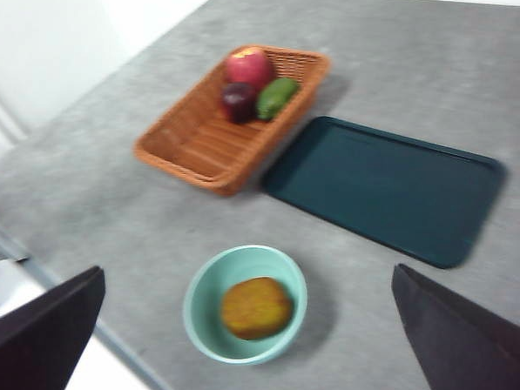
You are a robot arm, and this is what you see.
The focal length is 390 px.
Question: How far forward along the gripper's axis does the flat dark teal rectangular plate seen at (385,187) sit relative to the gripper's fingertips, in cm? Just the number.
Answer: 34.7

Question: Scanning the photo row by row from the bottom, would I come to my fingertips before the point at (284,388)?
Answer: no

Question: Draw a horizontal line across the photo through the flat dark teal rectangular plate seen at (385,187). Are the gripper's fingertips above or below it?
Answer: below

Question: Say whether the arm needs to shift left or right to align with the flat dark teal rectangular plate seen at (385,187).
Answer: right

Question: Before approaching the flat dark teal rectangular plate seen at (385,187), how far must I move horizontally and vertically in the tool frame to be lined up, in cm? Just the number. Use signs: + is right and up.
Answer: 16.9, -10.9

